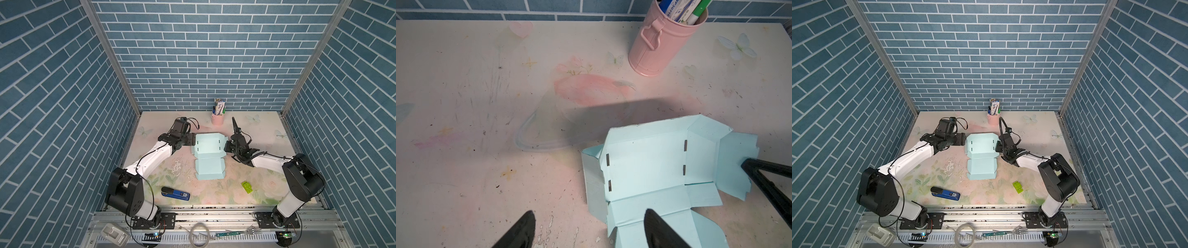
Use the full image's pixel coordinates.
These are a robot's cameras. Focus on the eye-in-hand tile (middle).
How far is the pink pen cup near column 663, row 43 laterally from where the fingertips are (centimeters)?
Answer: 14.1 cm to the right
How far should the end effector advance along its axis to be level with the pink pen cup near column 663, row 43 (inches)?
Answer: 9.2 in
